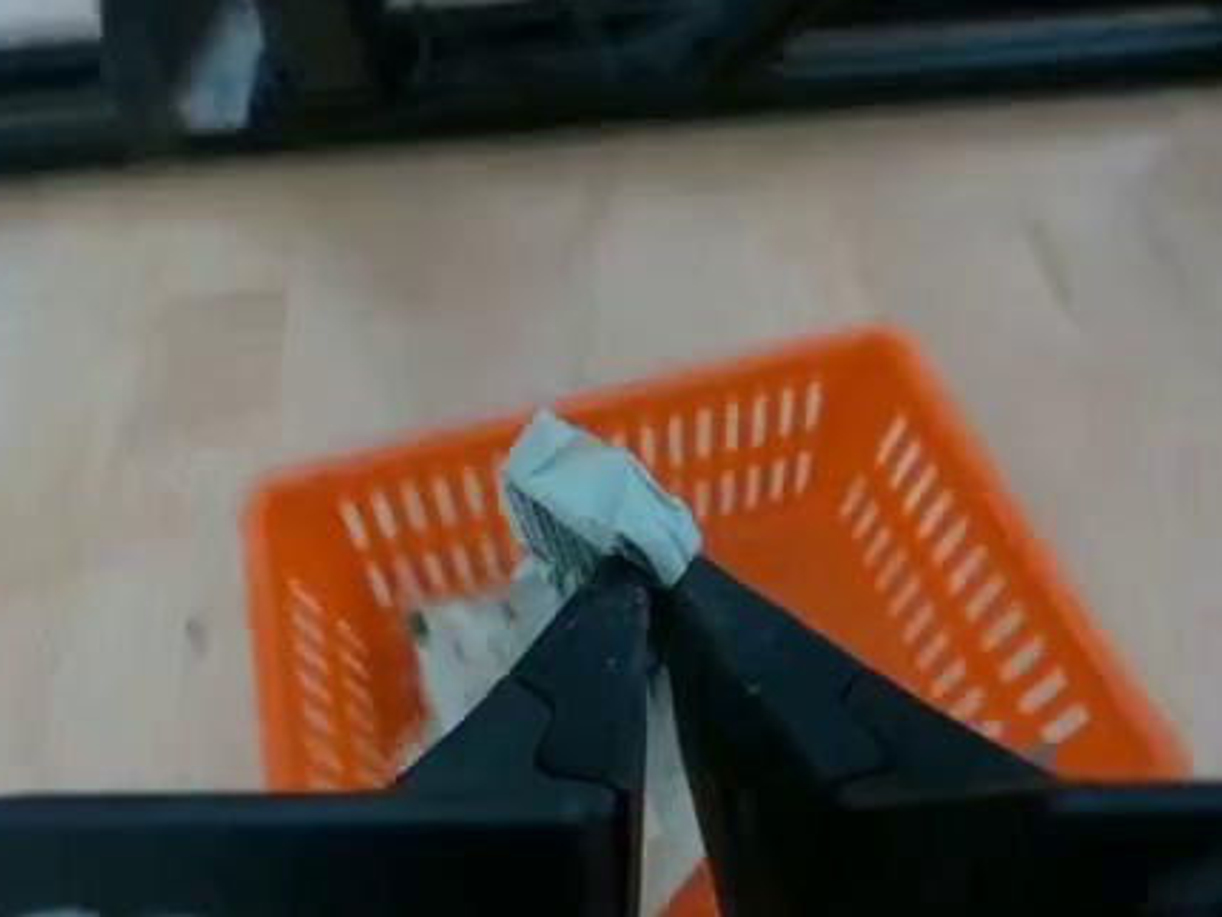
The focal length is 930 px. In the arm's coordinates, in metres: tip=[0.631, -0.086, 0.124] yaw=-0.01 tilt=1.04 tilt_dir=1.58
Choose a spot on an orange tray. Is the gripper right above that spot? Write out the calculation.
Orange tray: pixel (818, 457)
Where the gripper would land: (648, 583)
Error right in the picture ~ 0.051 m
Error up in the picture ~ 0.086 m
Picture right, in the arm's axes = (cos(yaw), sin(yaw)) = (cos(-0.01), sin(-0.01)) = (1.000, -0.010)
Picture up, in the arm's axes = (-sin(yaw), cos(yaw)) = (0.010, 1.000)
Move = error right * picture right + error up * picture up = 0.051 * (1.000, -0.010) + 0.086 * (0.010, 1.000) = (0.052, 0.085) m
New position = tip + move = (0.631, -0.086) + (0.052, 0.085) = (0.683, -0.001) m
Length of the move = sqrt(0.052**2 + 0.085**2) = 0.100 m
Lined up (within 0.02 m)? 0.100 >= 0.02, so no
